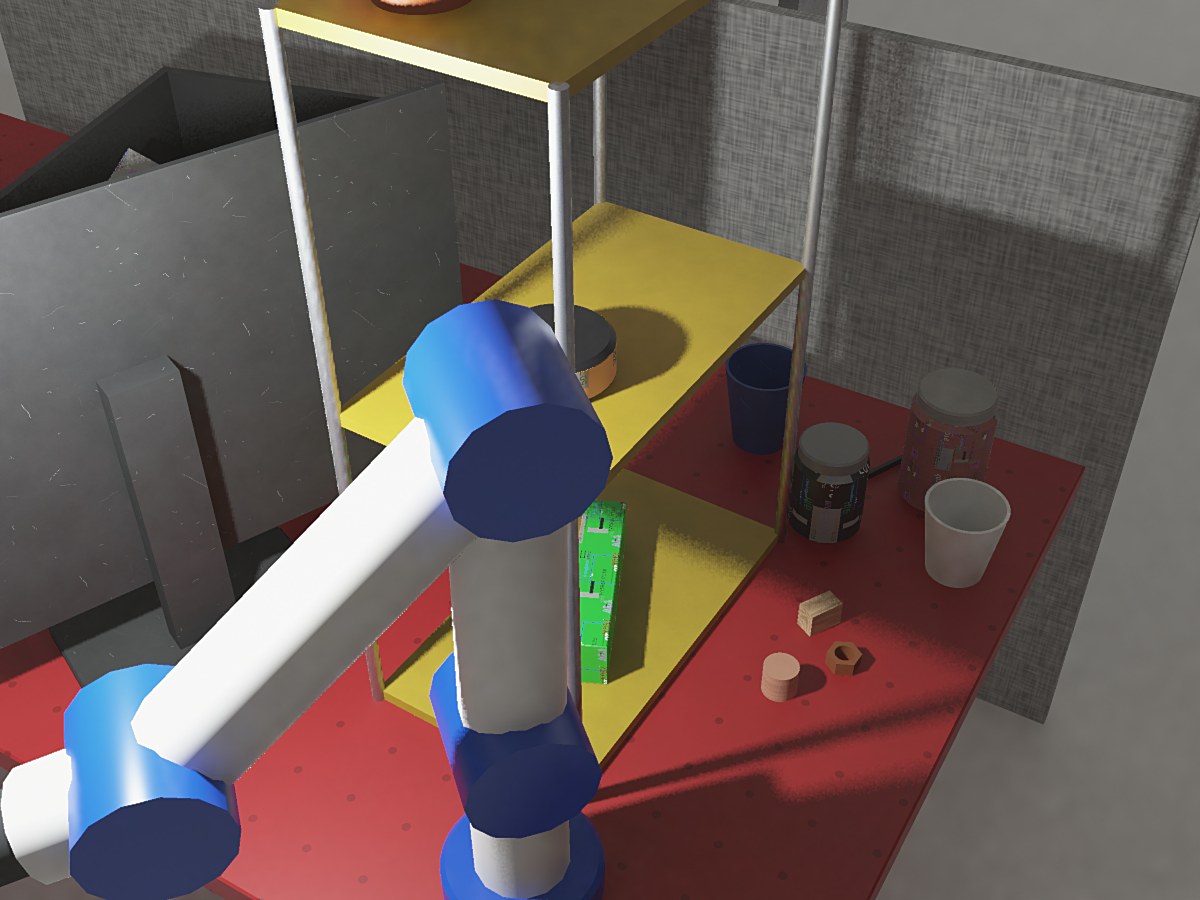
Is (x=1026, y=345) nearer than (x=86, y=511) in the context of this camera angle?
No

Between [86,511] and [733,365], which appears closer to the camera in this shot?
[86,511]

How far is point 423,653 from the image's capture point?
46.64 inches

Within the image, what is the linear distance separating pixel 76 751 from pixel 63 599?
0.38 meters

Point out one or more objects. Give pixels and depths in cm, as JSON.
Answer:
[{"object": "cylinder", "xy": [780, 677], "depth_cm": 114.0}]

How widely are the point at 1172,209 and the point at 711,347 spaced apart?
2.328 ft

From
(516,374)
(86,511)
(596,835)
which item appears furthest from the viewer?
(86,511)

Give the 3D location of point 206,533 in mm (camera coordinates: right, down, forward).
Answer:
(-320, 68, 1140)

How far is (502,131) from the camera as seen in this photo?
74.51 inches

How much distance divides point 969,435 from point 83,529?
2.488 ft

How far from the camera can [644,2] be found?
788 millimetres

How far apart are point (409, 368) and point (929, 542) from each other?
63.5cm

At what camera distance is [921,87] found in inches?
60.80

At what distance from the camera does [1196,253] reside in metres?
2.96

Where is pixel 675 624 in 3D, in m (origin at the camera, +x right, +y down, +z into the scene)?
(0.065, 0.151, 1.209)

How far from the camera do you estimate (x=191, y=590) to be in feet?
3.81

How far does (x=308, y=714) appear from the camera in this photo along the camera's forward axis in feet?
3.77

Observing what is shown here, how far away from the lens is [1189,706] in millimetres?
2014
